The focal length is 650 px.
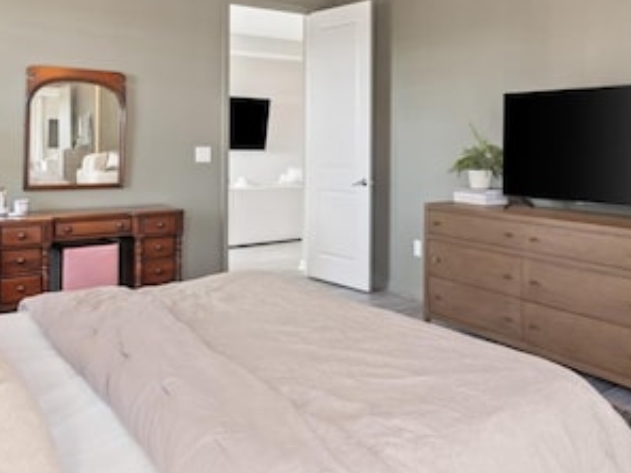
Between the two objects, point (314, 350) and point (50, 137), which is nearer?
point (314, 350)

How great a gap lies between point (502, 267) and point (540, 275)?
0.95 feet

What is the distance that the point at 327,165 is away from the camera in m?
5.60

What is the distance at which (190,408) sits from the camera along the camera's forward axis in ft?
5.10

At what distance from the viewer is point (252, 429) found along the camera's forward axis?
4.78 feet

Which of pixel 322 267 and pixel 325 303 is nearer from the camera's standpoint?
pixel 325 303

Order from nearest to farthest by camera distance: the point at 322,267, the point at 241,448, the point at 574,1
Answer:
the point at 241,448 < the point at 574,1 < the point at 322,267

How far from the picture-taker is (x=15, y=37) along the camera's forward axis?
4.43 m

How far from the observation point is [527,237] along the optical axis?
351cm

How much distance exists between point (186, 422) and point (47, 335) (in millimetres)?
1110

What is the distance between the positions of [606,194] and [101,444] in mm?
2729

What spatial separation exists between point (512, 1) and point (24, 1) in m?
3.29

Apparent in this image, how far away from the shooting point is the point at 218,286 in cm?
280

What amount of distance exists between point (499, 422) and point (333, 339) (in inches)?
27.6

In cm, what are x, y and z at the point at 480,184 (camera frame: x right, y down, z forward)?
(109, -34, 411)

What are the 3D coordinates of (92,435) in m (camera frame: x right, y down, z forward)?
(-0.50, 0.45, 1.63)

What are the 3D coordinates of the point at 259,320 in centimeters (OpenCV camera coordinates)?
(-19, 28, 237)

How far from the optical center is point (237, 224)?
7.91 metres

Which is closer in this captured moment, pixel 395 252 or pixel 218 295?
pixel 218 295

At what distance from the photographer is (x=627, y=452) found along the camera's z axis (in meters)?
1.71

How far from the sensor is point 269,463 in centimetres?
133

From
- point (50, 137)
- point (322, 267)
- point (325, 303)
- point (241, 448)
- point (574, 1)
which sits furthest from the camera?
point (322, 267)

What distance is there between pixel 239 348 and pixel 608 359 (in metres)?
1.99
